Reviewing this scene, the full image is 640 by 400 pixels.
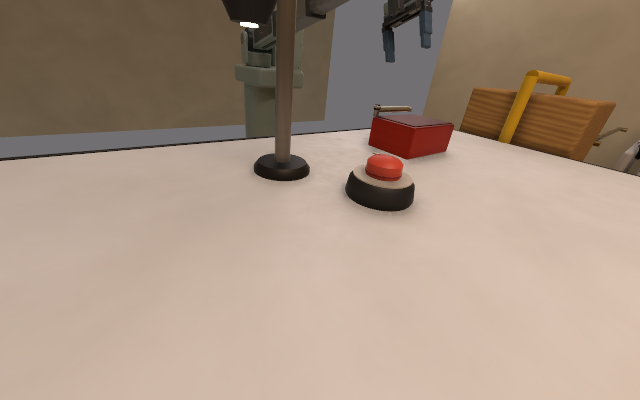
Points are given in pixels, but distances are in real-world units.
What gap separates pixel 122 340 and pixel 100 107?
3.684 m

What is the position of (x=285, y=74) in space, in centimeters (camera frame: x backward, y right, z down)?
(-40.1, -5.3, -19.4)

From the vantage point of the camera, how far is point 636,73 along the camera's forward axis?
1.741 m

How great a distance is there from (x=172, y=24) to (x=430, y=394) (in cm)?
387.7

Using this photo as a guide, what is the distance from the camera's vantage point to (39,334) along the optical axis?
180 mm

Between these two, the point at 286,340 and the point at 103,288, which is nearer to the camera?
the point at 286,340

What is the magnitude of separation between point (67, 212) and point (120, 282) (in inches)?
6.31

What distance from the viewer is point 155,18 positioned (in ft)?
9.259

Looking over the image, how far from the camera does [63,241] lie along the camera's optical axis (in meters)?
0.263

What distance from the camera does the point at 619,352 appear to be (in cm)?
21.0

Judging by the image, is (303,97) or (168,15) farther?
(303,97)

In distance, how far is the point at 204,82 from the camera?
11.027 feet

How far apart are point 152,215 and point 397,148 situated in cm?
52.1

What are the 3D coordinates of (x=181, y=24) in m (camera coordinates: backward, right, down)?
(-2.976, -1.584, -2.007)

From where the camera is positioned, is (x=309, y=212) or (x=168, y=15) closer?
(x=309, y=212)

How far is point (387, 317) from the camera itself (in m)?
0.219

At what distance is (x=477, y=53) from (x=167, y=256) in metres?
3.072

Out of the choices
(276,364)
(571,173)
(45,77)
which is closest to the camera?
(276,364)

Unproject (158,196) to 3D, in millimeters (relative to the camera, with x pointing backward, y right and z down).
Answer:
(-360, -223, -5)

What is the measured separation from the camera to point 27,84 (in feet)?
8.125

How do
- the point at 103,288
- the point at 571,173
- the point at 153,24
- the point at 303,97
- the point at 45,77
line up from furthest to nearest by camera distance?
the point at 303,97 → the point at 153,24 → the point at 45,77 → the point at 571,173 → the point at 103,288

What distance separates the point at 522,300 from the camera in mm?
251

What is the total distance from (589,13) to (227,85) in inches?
141.89
